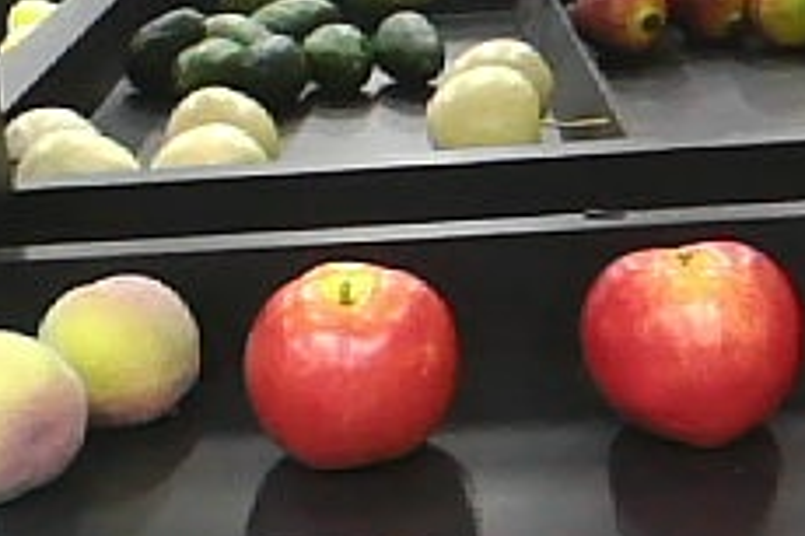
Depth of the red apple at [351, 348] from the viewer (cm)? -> 76.1 centimetres
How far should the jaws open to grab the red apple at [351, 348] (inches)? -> 3.7 inches
